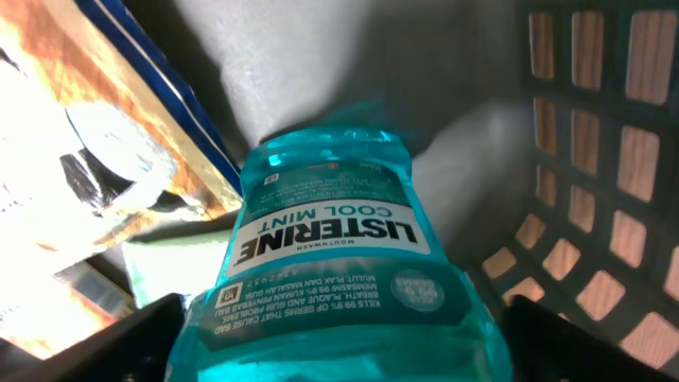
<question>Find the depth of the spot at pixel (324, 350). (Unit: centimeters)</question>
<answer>about 6.4 cm</answer>
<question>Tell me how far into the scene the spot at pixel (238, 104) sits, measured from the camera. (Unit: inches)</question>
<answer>about 6.4 in</answer>
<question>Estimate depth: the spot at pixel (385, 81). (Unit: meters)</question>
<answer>about 0.160 m</answer>
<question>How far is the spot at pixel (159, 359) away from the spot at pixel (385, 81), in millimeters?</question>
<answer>about 136 mm</answer>
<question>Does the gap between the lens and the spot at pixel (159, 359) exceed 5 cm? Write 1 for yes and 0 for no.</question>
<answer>1</answer>
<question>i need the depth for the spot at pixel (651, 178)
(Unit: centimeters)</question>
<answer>about 11.2 cm</answer>
